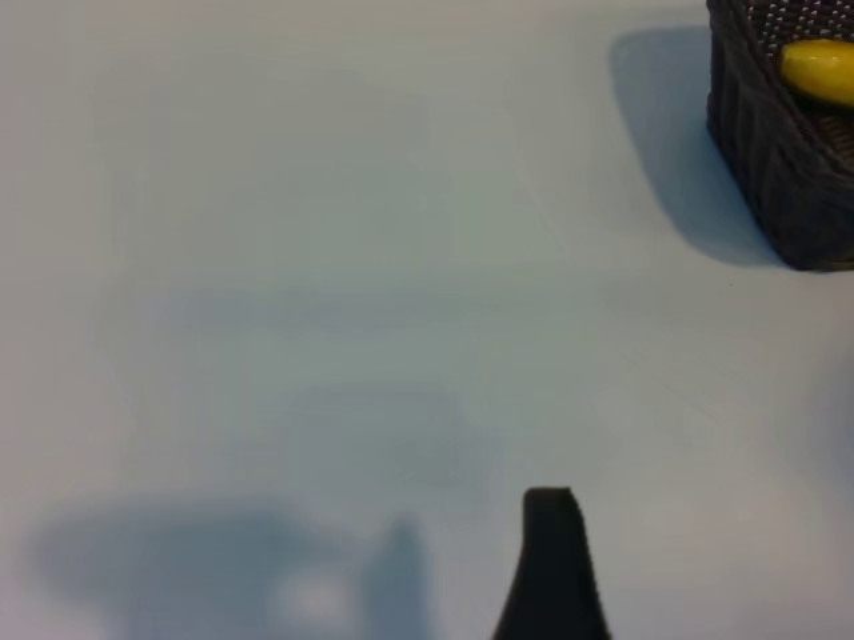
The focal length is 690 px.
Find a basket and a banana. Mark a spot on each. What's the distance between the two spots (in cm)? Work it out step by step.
Basket: at (774, 174), depth ≈ 33.3 cm
Banana: at (819, 68), depth ≈ 38.2 cm
Gap across the image ≈ 8.3 cm
Depth gap = 38.2 - 33.3 = 4.9 cm
Total distance = √(gap across the image² + depth gap²) = √(8.3² + 4.9²) = 9.6 cm
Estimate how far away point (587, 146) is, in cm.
39.7
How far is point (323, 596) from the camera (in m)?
0.258
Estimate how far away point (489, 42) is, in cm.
43.9
